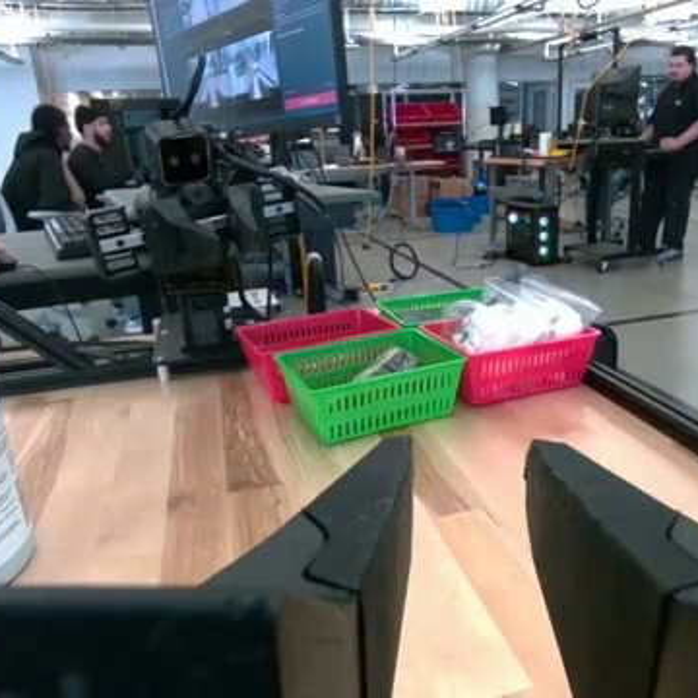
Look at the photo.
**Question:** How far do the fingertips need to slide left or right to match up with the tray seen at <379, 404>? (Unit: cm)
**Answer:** Roughly 3.7 centimeters left.

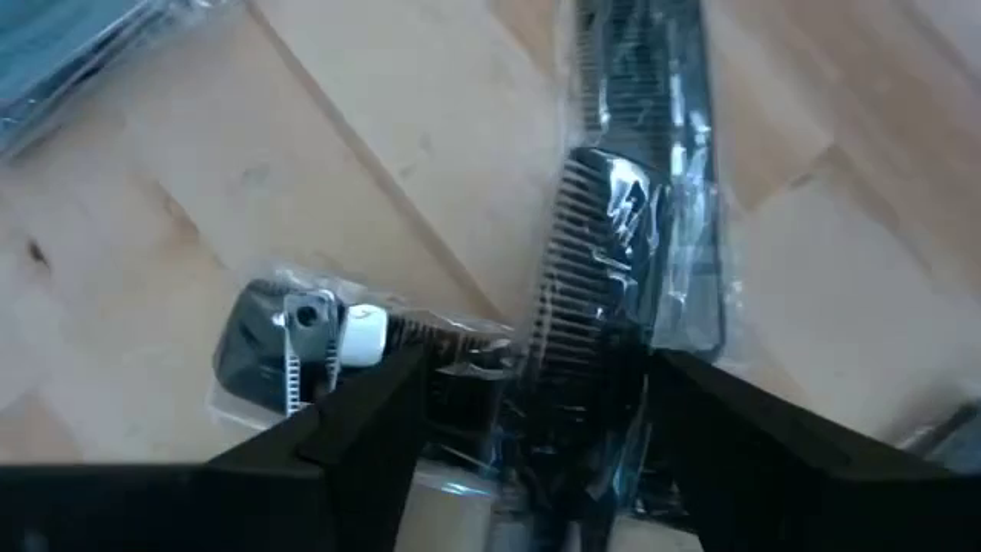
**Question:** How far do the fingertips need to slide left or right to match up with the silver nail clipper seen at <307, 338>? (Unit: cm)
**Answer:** Roughly 5.0 centimeters left.

